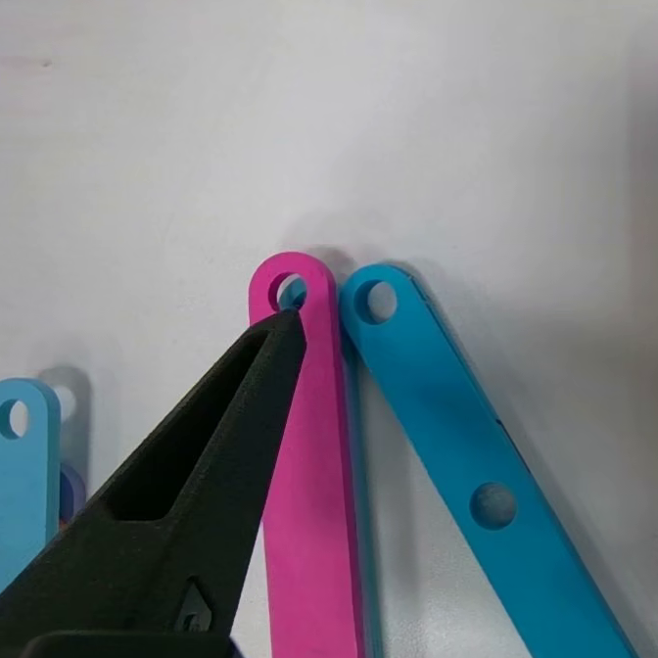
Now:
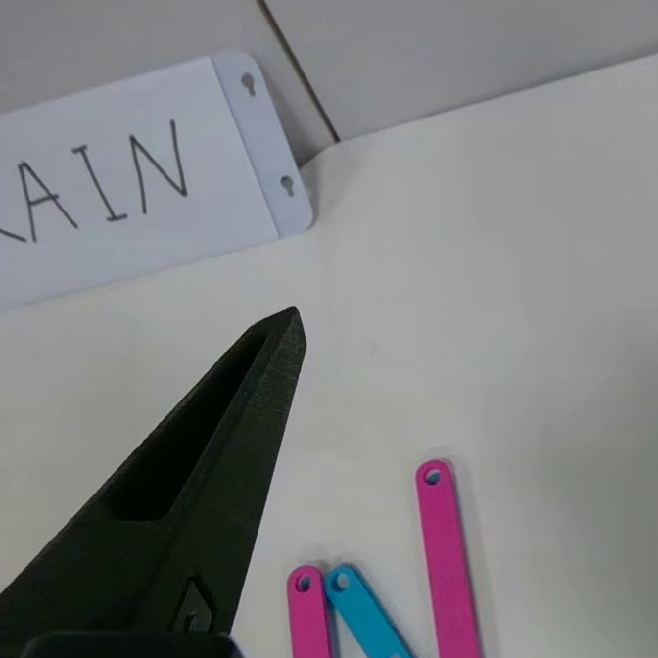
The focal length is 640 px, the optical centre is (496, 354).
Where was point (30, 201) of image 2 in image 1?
out of view
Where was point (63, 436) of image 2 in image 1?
out of view
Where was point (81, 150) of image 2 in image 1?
out of view
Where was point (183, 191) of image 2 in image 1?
out of view
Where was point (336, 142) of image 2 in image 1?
out of view
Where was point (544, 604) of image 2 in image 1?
out of view
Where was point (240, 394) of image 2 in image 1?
on the gripper
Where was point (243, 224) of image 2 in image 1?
out of view
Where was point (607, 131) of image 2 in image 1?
out of view
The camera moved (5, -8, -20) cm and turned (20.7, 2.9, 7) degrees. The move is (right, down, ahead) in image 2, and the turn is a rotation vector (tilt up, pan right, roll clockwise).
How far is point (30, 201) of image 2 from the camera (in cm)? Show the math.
Match in image 1: out of view, so can't triangulate
Depth by eye ≈ 42.4 cm
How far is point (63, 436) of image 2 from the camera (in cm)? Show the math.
Match in image 1: out of view, so can't triangulate
Depth by eye ≈ 41.0 cm
